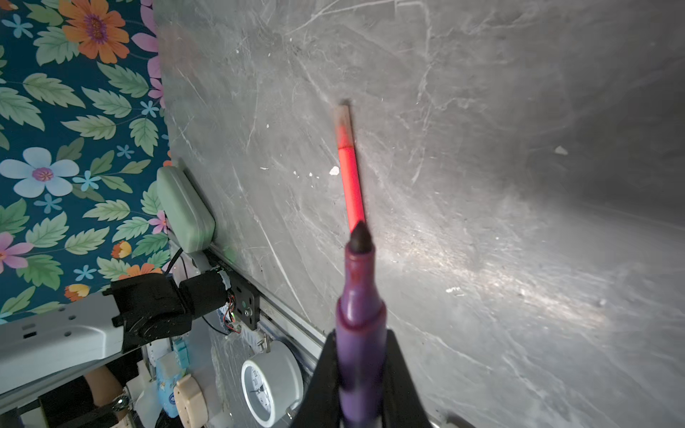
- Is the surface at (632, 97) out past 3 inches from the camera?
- Yes
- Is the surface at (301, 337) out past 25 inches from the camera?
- No
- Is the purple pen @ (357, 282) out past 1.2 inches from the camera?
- Yes
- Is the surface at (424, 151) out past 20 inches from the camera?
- No
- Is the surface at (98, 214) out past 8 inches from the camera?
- Yes
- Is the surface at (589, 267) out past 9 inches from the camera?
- No
